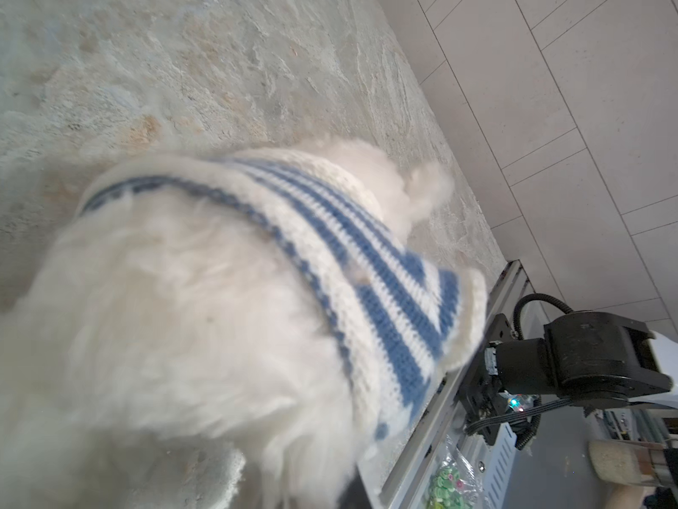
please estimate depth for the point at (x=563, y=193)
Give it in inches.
22.7in.
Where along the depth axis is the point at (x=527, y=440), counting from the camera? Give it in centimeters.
40.3cm.
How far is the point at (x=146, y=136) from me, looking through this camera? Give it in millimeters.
196mm.
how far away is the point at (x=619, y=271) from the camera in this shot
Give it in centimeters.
56.7cm.
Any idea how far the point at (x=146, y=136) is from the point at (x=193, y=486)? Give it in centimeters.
21.4cm.
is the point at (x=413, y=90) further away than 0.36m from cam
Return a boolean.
True
